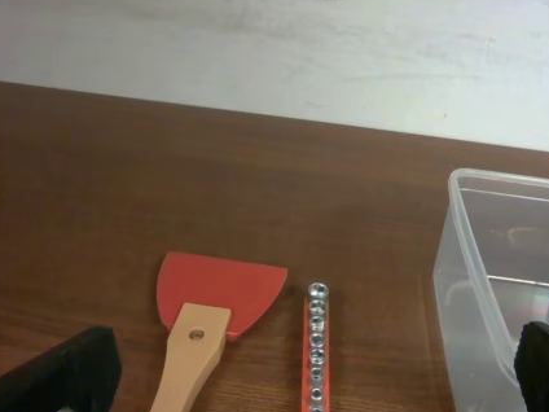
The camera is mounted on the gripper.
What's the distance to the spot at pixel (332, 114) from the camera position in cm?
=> approx. 61.0 centimeters
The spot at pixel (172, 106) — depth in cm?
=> approx. 62.9 centimeters
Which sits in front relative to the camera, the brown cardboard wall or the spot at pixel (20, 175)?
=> brown cardboard wall not visible
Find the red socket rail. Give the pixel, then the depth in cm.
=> (316, 351), 28.1 centimeters
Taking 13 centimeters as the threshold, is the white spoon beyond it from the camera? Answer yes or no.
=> no white spoon in this image
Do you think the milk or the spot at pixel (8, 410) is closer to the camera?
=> not in view
